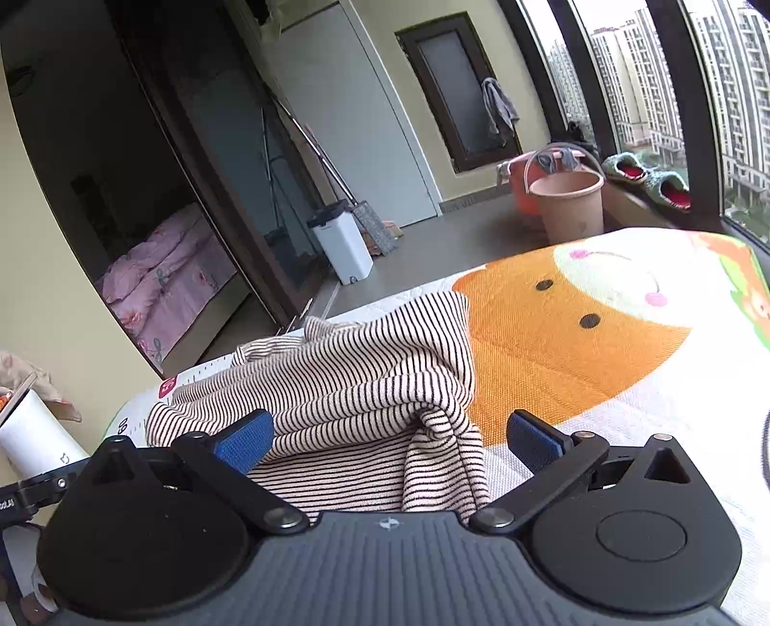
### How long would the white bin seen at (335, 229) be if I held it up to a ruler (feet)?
Probably 1.4 ft.

